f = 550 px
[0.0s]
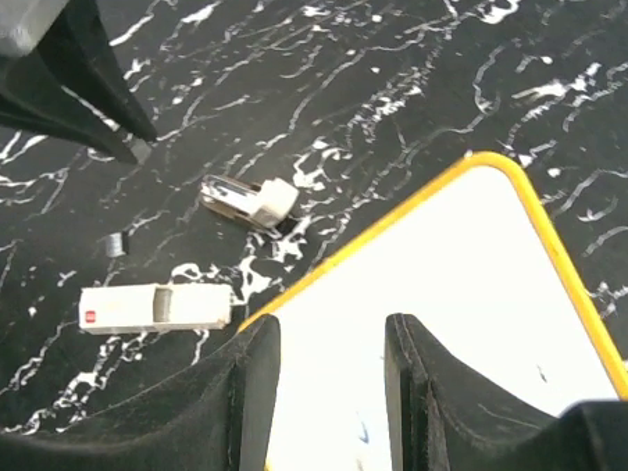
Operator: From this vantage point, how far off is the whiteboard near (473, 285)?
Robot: About 226 mm.
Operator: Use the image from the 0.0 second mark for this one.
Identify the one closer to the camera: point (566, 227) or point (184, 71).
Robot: Point (566, 227) is the nearer one.
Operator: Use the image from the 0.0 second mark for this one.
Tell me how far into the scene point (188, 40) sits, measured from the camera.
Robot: Depth: 479 mm.
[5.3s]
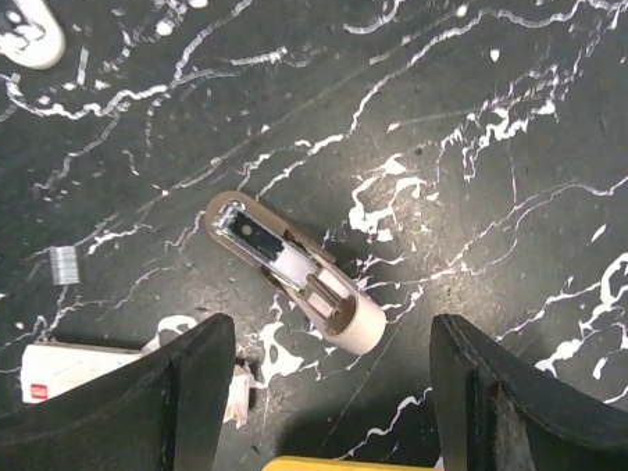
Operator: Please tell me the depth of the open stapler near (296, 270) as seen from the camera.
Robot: 255 mm, roughly.
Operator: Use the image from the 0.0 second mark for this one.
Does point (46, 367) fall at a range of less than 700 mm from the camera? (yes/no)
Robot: Yes
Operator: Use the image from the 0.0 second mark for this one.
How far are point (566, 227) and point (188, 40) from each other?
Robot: approx 340 mm
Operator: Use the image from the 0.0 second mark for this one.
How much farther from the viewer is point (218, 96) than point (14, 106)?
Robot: That's about 183 mm.
